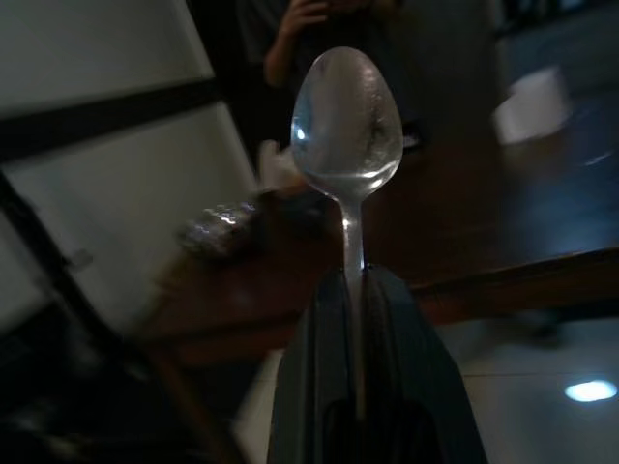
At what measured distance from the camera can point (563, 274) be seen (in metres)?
0.364

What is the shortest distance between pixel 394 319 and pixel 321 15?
1081 mm

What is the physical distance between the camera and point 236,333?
1.510 ft

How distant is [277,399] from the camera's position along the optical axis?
70 mm

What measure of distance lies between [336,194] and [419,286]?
301 millimetres

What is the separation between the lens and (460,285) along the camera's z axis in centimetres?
39.1

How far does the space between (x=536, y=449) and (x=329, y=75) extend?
3.366ft

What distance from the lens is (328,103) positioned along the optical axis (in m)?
0.129

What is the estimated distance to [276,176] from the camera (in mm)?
925

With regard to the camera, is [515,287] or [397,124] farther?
[515,287]

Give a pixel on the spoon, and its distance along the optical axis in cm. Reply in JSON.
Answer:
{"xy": [347, 134], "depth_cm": 12.8}

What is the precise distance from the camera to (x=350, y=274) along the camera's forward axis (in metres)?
0.104

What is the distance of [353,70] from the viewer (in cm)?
13.0

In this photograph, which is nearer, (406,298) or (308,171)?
(406,298)

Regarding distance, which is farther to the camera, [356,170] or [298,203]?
[298,203]

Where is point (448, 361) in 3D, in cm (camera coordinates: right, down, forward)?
(2.6, 2.5, 7.4)

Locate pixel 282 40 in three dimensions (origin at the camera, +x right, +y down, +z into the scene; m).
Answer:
(-0.070, -0.505, 1.070)

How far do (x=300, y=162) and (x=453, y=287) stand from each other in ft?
0.998
